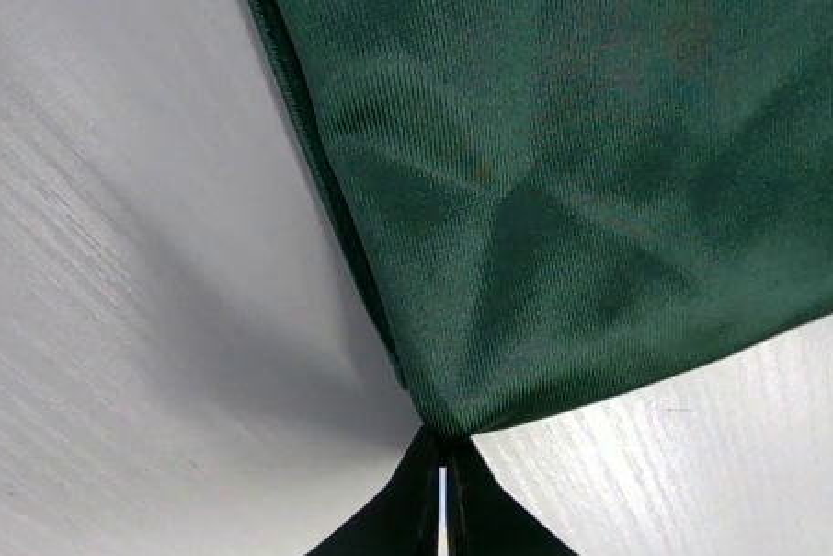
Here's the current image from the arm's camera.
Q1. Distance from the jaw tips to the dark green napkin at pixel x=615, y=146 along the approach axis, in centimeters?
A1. Still 2.8 centimeters.

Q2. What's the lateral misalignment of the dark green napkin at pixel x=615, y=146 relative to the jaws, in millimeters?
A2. 32 millimeters to the right to line up with the dark green napkin at pixel x=615, y=146.

